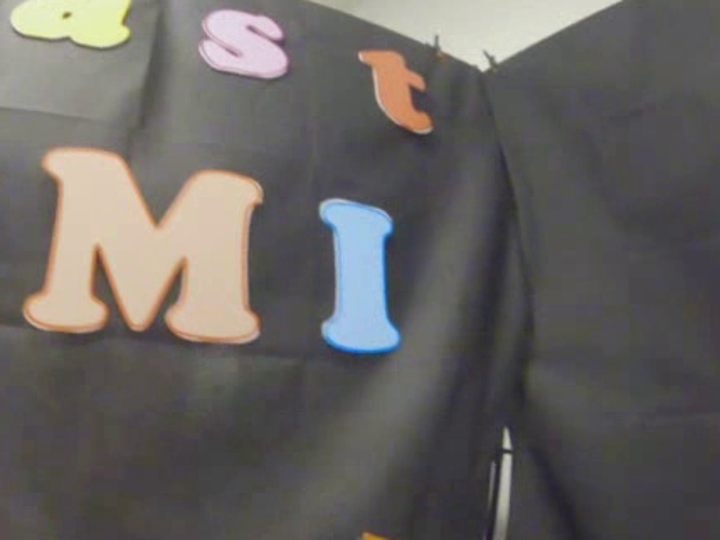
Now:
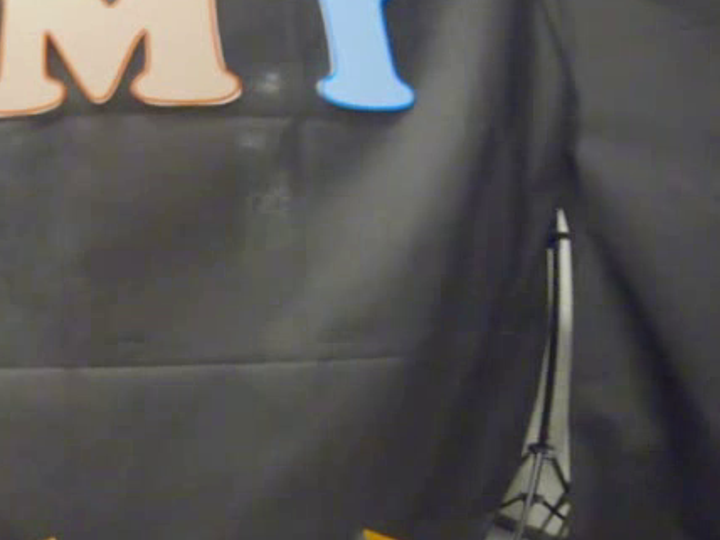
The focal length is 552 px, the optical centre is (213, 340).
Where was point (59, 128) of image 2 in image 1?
[96, 347]
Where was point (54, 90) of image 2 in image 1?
[97, 311]
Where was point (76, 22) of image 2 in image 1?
[124, 240]
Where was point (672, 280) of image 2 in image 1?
[603, 488]
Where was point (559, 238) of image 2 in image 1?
[503, 453]
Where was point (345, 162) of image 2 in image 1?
[337, 399]
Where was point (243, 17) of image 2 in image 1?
[268, 250]
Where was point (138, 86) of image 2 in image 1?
[173, 318]
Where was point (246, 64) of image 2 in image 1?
[265, 301]
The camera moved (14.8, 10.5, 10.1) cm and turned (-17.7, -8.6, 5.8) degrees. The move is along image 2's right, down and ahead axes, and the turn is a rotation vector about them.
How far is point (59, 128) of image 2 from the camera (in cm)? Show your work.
In image 1: (96, 347)
Lens distortion: too large to triangulate
Estimated depth ≈ 70.4 cm
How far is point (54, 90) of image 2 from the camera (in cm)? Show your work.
In image 1: (97, 311)
Lens distortion: too large to triangulate
Estimated depth ≈ 68.7 cm
